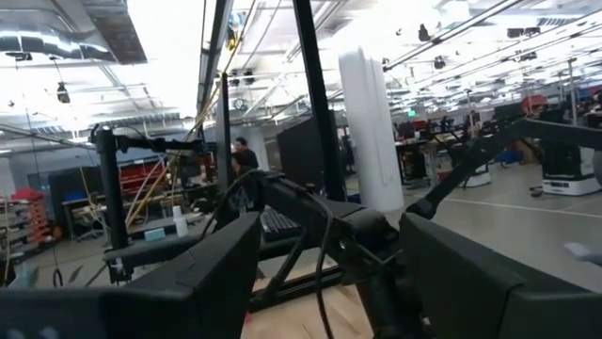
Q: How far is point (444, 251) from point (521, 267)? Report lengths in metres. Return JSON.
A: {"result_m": 0.016}
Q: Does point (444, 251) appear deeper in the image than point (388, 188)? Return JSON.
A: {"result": false}
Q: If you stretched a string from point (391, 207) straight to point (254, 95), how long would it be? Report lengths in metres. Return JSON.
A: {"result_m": 2.630}
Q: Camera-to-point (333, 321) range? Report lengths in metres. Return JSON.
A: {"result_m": 0.554}
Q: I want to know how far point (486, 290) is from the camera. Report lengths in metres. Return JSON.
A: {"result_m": 0.062}
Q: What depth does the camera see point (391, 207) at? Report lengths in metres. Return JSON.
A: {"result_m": 3.867}
